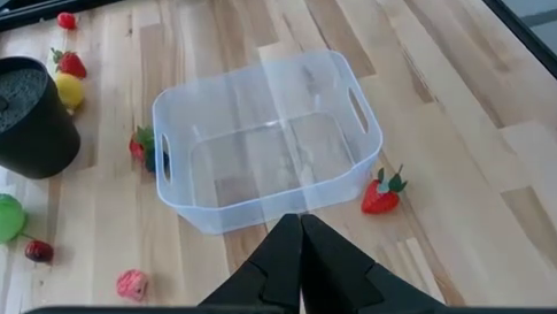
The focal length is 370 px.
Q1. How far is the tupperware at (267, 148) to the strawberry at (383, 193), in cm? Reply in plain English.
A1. As the crow flies, the tupperware at (267, 148) to the strawberry at (383, 193) is 13.4 cm.

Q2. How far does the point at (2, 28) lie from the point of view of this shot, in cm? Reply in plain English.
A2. Relative to the camera, the point at (2, 28) sits at a depth of 60.3 cm.

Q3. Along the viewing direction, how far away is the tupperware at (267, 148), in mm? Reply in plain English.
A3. Seen from the camera, the tupperware at (267, 148) lies at a depth of 412 mm.

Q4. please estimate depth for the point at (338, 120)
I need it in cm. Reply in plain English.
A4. The depth of the point at (338, 120) is 42.3 cm.

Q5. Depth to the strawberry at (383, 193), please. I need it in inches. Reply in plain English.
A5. Measured from the camera, the strawberry at (383, 193) is 13.8 in away.

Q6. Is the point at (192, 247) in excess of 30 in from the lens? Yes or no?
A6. No

